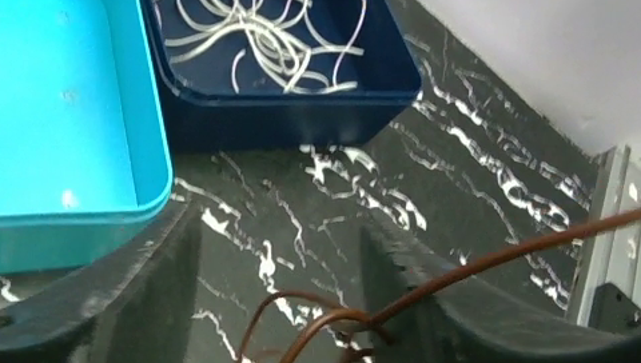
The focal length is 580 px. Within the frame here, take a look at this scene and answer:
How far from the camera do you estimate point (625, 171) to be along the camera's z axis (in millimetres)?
589

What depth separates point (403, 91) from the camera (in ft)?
1.306

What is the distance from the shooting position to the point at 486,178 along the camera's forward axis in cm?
47.4

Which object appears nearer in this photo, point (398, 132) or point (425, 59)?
point (398, 132)

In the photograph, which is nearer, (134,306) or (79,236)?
(134,306)

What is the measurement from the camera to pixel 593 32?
0.540 metres

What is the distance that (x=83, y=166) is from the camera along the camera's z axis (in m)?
0.296

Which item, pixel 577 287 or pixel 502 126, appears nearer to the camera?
pixel 577 287

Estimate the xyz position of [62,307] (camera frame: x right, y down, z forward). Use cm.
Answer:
(-3.7, 1.8, 8.1)

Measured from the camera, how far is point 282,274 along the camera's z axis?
33.2cm

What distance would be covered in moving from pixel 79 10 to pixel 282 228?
0.182m

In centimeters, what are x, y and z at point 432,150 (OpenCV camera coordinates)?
(8.6, -2.5, 45.5)

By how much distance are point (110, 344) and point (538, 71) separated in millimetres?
582

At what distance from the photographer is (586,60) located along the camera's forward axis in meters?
0.559

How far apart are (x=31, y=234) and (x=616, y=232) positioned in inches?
19.40

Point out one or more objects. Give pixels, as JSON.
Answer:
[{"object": "navy tray", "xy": [370, 92]}]

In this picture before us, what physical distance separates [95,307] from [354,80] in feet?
1.209

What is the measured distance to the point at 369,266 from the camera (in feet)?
0.434
